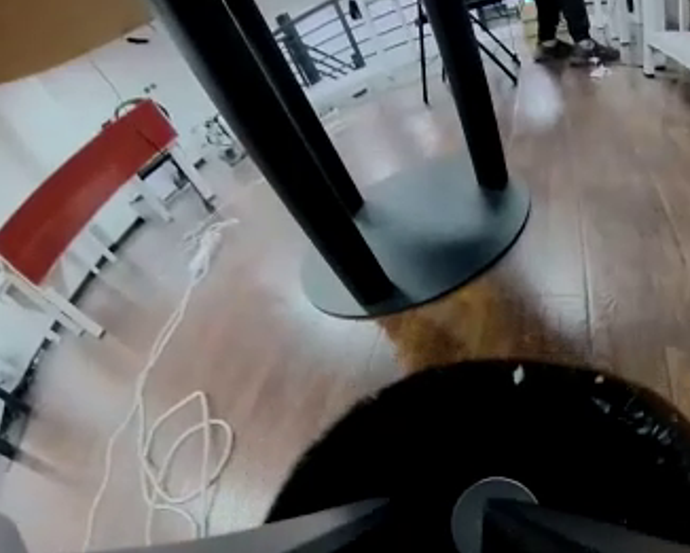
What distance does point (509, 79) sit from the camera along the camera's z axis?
1.264 m

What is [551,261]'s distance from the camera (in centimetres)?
44.1

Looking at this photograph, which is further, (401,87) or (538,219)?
(401,87)

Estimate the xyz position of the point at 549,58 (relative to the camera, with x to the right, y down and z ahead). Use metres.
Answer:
(0.962, -1.236, 1.376)

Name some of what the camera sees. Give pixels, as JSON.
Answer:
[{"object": "paper cup", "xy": [475, 509]}, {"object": "trash bin", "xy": [648, 450]}]

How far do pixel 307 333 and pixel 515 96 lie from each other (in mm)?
1140

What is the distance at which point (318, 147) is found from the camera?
2.525 ft

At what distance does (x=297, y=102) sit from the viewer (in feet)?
2.285

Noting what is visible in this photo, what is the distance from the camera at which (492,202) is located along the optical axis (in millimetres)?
615

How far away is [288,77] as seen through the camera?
663 millimetres

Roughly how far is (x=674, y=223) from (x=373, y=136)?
1.196m

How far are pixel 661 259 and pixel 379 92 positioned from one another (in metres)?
2.296

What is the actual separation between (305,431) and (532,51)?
2094 mm

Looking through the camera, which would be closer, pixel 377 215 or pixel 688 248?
pixel 688 248

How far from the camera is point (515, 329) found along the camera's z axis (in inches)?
15.44

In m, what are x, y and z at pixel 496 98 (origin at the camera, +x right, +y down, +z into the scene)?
(0.533, -0.724, 1.122)

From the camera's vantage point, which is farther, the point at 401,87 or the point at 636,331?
the point at 401,87

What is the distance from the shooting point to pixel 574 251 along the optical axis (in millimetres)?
432
